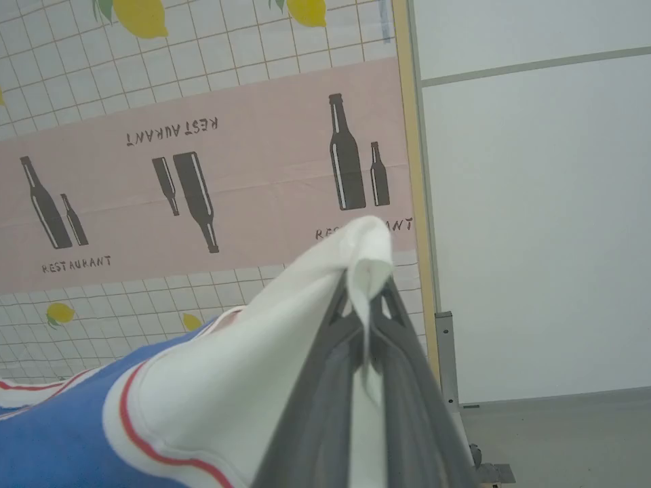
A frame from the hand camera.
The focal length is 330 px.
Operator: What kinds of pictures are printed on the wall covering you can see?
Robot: Lemons and bottles
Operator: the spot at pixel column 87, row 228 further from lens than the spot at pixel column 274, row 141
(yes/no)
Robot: yes
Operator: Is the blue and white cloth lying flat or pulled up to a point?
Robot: It is pulled up to a point.
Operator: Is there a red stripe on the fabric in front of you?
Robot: Yes, there is a red stripe on the fabric.
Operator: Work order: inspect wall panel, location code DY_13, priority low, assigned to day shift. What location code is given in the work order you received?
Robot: DY_13
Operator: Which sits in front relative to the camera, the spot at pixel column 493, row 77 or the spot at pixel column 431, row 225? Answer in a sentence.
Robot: Pretty sure it's the spot at pixel column 493, row 77.
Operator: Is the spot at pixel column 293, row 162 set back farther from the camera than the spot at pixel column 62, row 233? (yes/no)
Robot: no
